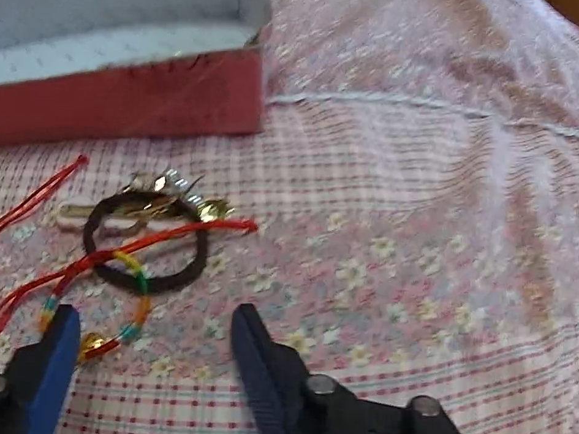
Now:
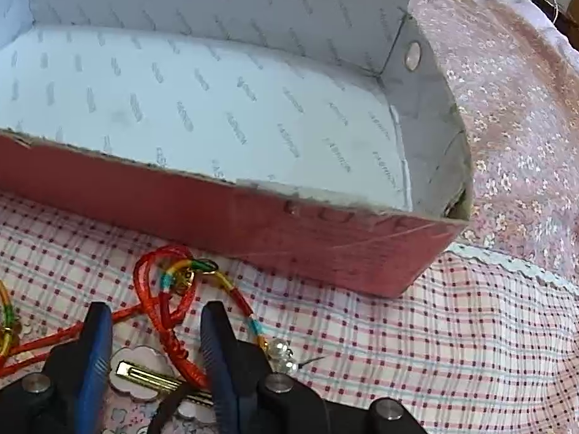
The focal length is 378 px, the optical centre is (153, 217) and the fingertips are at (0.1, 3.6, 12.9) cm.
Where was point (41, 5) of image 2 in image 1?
out of view
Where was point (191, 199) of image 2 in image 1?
[81, 94]
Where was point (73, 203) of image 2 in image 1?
[19, 137]
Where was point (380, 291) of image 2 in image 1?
[242, 127]
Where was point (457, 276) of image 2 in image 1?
[314, 111]
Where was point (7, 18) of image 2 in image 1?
out of view
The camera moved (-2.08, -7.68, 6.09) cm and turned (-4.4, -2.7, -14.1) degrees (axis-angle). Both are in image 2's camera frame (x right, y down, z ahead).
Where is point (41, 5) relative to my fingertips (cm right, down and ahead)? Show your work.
Same point in image 1: out of view, so can't triangulate
Depth by eye ≈ 25.3 cm
Right of the camera ≈ -8.9 cm
Down from the camera ≈ -16.7 cm
From the fingertips = (right, down, depth) - fingertips = (-8.9, -16.7, 25.3) - (0.1, 3.6, 12.9) = (-9.0, -20.3, 12.4) cm
If I closed now, would that point be between the fingertips? no
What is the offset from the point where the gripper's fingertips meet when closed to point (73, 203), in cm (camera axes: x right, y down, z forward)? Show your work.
Same point in image 1: (19, 137)
Lens distortion: too large to triangulate
Depth by eye ≈ 14.7 cm
Right of the camera = (x - centre x) × depth / focal length = (73 - 153) × 14.7 / 378 = -3.1 cm
Down from the camera = (y - centre y) × depth / focal length = (203 - 217) × 14.7 / 378 = -0.5 cm
From the fingertips = (right, down, depth) - fingertips = (-3.1, -0.5, 14.7) - (0.1, 3.6, 12.9) = (-3.2, -4.1, 1.8) cm
If I closed now, would that point be between the fingertips? no
